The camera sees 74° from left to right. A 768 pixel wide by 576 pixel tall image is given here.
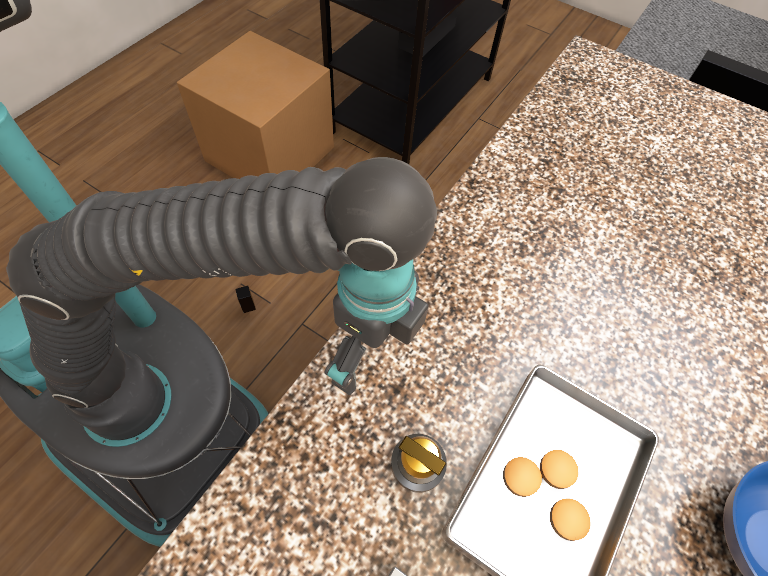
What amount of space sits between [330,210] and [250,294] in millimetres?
1232

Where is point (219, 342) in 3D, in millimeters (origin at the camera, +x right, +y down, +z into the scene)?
(-516, 171, 1585)

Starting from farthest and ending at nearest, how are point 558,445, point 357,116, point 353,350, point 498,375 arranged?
point 357,116
point 498,375
point 558,445
point 353,350

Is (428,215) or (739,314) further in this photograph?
(739,314)

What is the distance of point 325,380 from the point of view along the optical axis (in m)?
0.597

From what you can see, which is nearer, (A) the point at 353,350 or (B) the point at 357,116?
(A) the point at 353,350

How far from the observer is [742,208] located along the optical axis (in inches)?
30.12

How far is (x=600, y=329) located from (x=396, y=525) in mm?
351

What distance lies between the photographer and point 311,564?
50.0cm

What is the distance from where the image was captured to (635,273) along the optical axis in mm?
695

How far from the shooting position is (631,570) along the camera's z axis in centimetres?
51.0

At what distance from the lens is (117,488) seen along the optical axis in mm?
1138

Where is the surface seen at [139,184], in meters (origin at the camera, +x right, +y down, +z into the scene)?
(-0.917, -0.388, 1.895)

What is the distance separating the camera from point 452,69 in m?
2.180

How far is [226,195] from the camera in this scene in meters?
0.375

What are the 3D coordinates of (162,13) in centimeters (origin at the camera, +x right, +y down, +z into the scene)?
(-103.4, -128.2, 236.1)

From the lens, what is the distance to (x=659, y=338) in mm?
646

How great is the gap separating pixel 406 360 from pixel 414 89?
4.167 feet

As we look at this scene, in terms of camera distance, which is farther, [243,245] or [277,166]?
[277,166]

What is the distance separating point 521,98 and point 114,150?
5.618 ft

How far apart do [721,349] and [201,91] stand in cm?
159.8

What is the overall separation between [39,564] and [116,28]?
6.822ft

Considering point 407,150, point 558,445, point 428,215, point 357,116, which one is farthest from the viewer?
point 357,116
